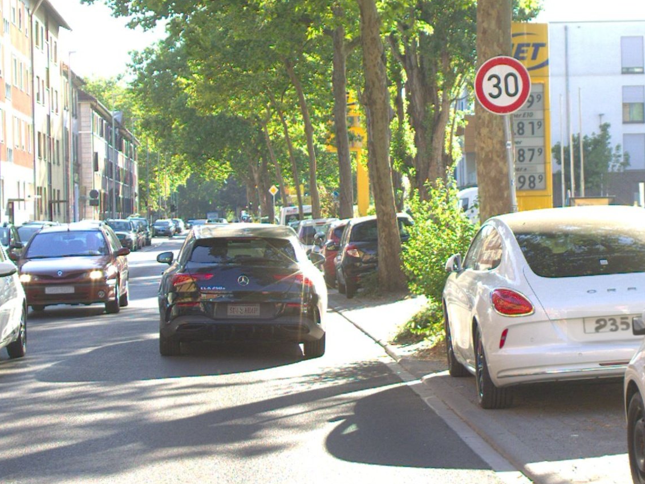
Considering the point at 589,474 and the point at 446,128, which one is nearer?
the point at 589,474

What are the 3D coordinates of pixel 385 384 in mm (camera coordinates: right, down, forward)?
(593, 1330, 18388)

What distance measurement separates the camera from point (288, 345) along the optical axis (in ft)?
65.9

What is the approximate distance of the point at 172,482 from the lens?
38.1 ft

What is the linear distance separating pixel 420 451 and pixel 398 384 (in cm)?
514

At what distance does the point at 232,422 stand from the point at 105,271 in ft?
54.4

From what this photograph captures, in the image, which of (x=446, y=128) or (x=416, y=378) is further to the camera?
(x=446, y=128)

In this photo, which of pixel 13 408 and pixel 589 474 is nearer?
pixel 589 474

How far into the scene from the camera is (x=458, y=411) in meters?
16.2

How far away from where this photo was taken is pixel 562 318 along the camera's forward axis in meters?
14.3

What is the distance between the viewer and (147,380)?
18608 mm

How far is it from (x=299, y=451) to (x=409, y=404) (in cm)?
334

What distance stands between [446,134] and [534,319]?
50.3 metres

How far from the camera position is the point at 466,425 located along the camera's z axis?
15035 mm

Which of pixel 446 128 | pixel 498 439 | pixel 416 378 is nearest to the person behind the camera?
pixel 498 439

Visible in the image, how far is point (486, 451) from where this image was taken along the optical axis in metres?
13.4

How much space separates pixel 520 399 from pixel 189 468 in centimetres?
344

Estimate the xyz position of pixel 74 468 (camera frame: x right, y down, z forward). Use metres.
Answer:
(-1.58, 1.43, 12.39)

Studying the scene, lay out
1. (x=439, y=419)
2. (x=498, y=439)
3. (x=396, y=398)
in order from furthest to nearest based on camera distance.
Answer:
(x=396, y=398) → (x=439, y=419) → (x=498, y=439)

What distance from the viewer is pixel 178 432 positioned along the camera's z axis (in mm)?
14346

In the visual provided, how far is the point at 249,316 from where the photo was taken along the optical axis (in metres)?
19.8

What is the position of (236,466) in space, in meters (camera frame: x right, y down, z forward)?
(-0.55, 1.43, 12.50)

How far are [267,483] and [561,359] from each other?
3.41 meters
